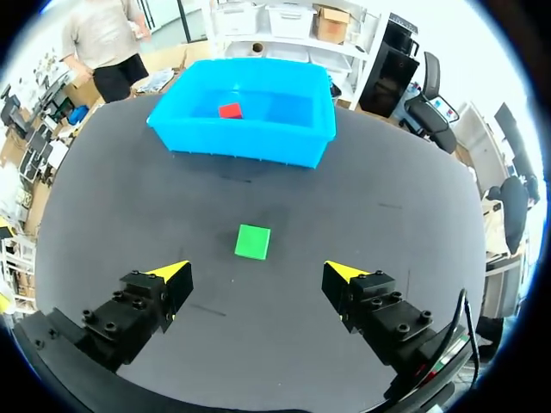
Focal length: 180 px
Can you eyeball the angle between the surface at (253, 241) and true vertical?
89°
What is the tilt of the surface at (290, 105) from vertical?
88°
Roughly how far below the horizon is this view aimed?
70°
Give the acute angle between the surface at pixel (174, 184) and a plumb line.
90°
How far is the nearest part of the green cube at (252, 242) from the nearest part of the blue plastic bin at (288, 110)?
8.7 cm
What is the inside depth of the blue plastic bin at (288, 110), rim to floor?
6.7 cm
